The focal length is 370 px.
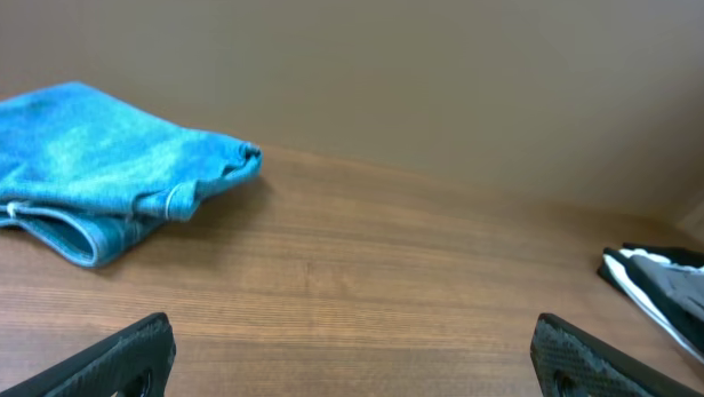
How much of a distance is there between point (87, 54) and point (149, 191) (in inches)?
12.57

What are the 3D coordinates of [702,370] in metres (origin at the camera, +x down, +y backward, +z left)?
(0.198, -0.419, -0.405)

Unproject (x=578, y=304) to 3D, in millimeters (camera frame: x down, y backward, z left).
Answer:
(135, -463, -288)

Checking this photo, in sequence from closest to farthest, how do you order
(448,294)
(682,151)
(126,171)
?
1. (126,171)
2. (448,294)
3. (682,151)

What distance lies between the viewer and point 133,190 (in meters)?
0.299

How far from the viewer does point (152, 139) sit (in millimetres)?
444

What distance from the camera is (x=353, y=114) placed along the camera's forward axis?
1.954 feet

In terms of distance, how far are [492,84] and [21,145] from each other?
60.9cm

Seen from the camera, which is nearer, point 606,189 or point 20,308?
point 20,308

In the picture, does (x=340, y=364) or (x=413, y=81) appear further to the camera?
(x=413, y=81)

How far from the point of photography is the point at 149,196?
301mm

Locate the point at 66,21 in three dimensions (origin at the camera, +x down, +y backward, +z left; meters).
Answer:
(-0.222, -0.466, 0.358)

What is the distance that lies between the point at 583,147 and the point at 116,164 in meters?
0.760

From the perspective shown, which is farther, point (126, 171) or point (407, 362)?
point (126, 171)

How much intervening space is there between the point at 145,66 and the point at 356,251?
384 millimetres

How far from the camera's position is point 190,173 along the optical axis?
373 millimetres

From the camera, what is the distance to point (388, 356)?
310 millimetres

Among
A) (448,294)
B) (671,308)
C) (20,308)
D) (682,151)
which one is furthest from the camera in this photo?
(682,151)

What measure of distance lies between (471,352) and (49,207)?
0.377 metres

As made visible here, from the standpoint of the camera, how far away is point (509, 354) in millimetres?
354

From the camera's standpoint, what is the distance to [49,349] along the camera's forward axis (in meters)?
0.239

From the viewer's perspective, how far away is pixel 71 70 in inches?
19.54

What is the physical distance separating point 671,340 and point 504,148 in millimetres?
370
